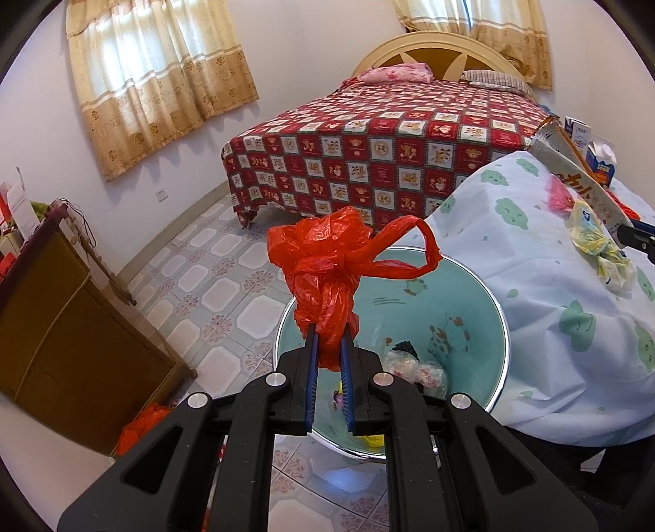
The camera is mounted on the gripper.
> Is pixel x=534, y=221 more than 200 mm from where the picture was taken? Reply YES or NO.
YES.
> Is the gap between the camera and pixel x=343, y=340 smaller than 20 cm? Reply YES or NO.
YES.
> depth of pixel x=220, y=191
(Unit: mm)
2011 mm.
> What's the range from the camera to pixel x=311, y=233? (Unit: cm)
12.7 cm.
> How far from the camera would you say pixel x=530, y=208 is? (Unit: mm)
266 mm.
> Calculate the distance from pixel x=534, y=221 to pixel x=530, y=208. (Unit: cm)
3.6 cm.
